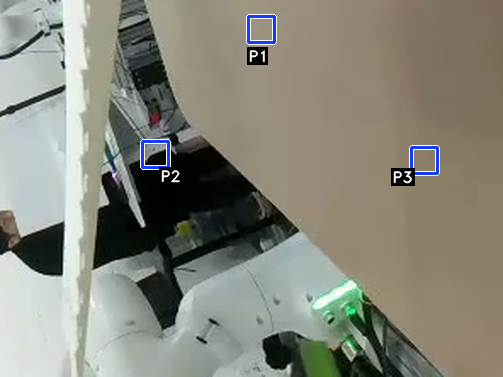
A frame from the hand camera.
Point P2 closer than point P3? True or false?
False

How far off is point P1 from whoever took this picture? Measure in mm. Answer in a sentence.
The camera sees point P1 at a depth of 479 millimetres.

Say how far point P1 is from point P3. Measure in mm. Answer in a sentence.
The real-world distance between point P1 and point P3 is approximately 196 millimetres.

